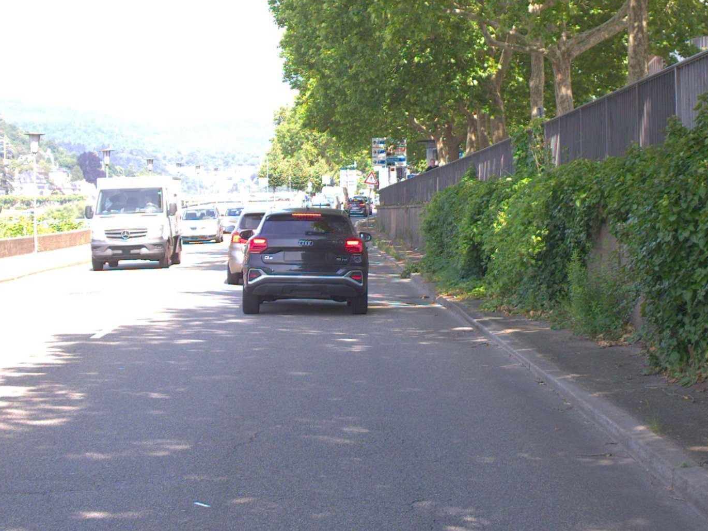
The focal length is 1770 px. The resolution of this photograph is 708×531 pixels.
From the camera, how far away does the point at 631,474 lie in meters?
10.3

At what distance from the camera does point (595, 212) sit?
777 inches

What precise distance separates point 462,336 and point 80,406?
8361 mm

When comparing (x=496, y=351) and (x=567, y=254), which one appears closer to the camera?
(x=496, y=351)

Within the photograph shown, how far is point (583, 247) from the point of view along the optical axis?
68.7 ft

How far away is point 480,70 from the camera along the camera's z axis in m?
59.4

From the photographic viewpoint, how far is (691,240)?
1307 cm

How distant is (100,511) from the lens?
886 centimetres

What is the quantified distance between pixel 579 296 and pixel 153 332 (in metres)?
5.17

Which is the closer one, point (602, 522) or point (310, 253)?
point (602, 522)

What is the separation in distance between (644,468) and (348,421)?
269cm

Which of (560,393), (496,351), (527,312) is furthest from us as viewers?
(527,312)

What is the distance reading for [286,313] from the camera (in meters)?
24.7

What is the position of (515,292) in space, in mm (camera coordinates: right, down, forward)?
(2368, 386, 26064)

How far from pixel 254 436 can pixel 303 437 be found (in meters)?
0.33

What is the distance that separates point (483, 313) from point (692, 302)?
33.6ft

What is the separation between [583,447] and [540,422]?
116 cm

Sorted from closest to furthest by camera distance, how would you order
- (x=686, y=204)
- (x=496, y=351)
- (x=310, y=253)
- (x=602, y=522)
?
(x=602, y=522)
(x=686, y=204)
(x=496, y=351)
(x=310, y=253)

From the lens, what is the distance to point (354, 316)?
24.3m

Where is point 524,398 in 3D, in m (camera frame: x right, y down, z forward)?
(1.35, 1.05, 14.06)

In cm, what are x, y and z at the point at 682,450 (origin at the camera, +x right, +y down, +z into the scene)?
(191, 107, 1030)

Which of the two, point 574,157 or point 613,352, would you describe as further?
point 574,157

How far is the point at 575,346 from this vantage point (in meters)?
17.6
